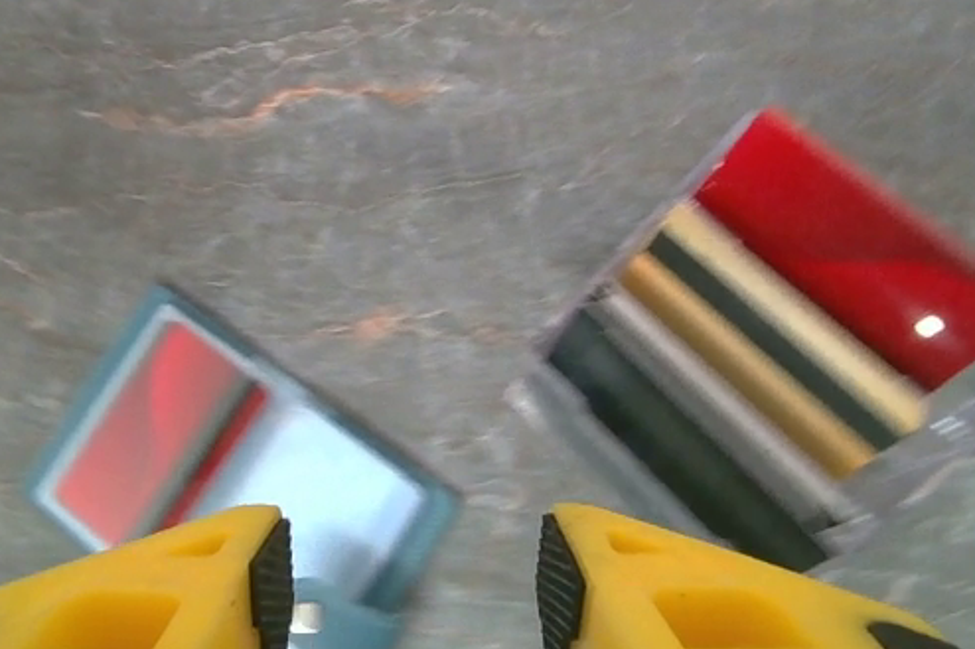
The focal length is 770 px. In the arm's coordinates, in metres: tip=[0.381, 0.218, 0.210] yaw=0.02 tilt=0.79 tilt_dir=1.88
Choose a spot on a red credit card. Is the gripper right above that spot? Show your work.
Red credit card: pixel (881, 269)
Going straight down, the gripper lands at: (567, 499)
Offset right in the image ≈ 0.093 m
Offset up in the image ≈ 0.061 m
Image right, in the arm's axes = (cos(yaw), sin(yaw)) = (cos(0.02), sin(0.02)) = (1.000, 0.020)
Image up, in the arm's axes = (-sin(yaw), cos(yaw)) = (-0.020, 1.000)
Move = offset right × image right + offset up × image up = 0.093 × (1.000, 0.020) + 0.061 × (-0.020, 1.000) = (0.092, 0.063) m
New position = tip + move = (0.381, 0.218) + (0.092, 0.063) = (0.473, 0.281) m
Distance to move = √(0.092² + 0.063²) = 0.112 m
Lined up (within 0.02 m)? 0.112 ≥ 0.02, so no
